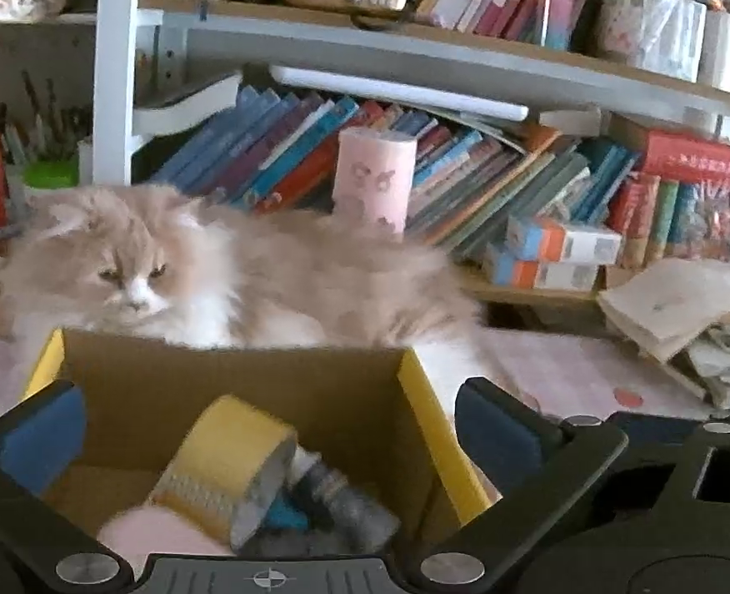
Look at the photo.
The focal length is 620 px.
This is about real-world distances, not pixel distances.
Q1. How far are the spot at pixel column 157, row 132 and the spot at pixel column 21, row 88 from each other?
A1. About 14.3in.

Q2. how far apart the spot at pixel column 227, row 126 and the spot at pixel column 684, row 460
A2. Somewhere around 28.2in.

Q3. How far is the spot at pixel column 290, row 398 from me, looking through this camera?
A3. Its depth is about 16.6in.

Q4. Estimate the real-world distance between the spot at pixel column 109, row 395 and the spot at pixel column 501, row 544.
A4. Roughly 15.0in in a straight line.

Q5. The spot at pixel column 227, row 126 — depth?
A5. The depth is 28.6in.

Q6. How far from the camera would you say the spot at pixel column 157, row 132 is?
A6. It's 26.6in away.

